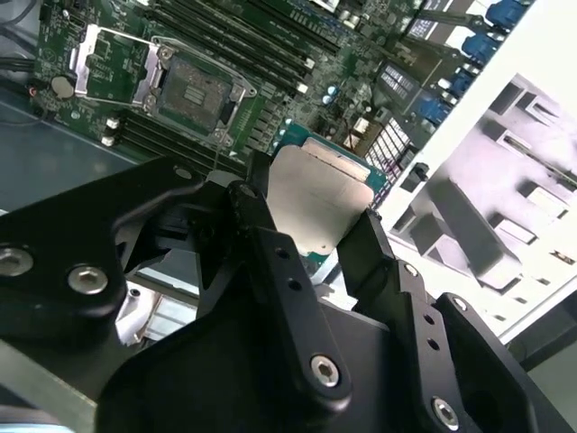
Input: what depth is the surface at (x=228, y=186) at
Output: 11.5 centimetres.
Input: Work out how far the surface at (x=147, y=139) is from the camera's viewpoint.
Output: 36.2 centimetres.
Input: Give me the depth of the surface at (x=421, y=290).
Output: 11.2 centimetres.
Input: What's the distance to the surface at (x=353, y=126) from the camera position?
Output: 34.1 centimetres.
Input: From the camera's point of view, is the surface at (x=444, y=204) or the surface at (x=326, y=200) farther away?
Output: The surface at (x=444, y=204).
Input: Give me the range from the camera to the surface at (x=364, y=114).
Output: 34.0 centimetres.
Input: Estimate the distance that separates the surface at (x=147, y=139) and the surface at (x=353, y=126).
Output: 20.7 centimetres.
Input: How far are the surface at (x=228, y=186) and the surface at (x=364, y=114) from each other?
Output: 25.8 centimetres.
